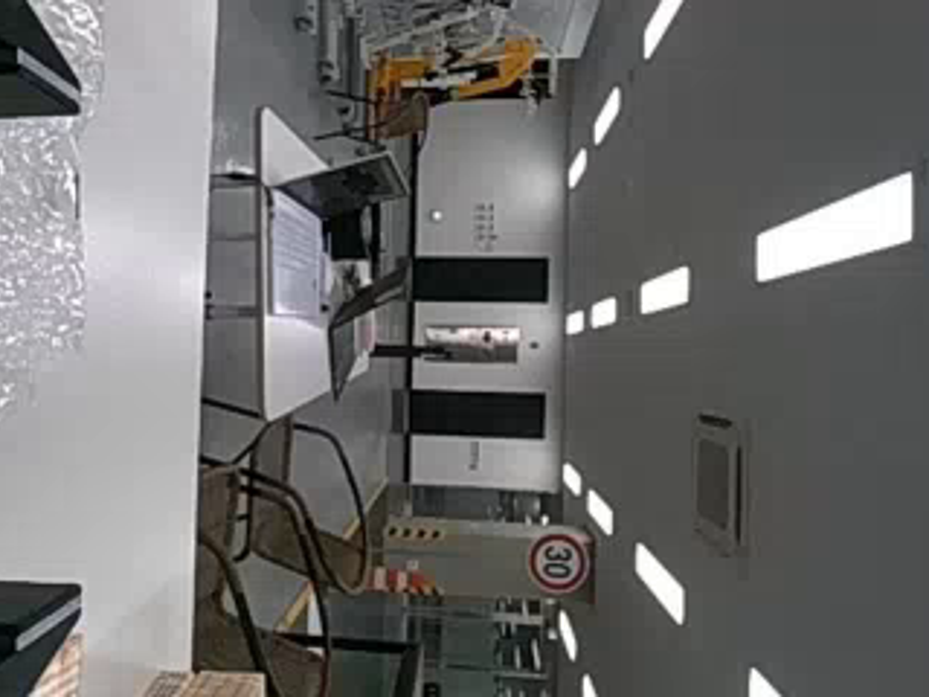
1. Can I get the width of the red-rimmed round sign (metres)? Tell me briefly.
0.45 m or so.
2. From the camera, how far is the red-rimmed round sign (metres)? Tell me briefly.
4.63 m or so.
